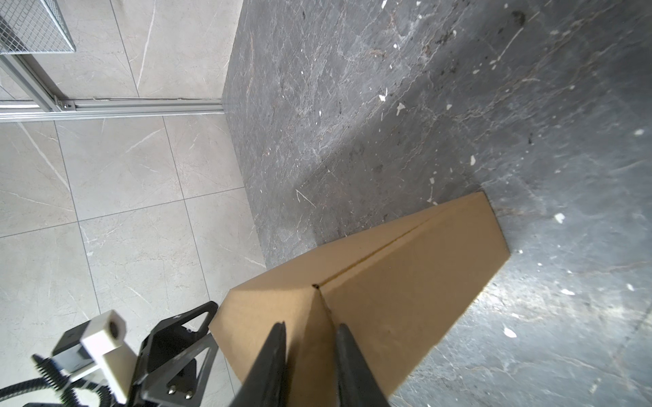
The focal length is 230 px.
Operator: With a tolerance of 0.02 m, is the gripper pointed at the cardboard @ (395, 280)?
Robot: No.
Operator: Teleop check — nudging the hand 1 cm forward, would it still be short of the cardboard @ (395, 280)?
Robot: Yes.
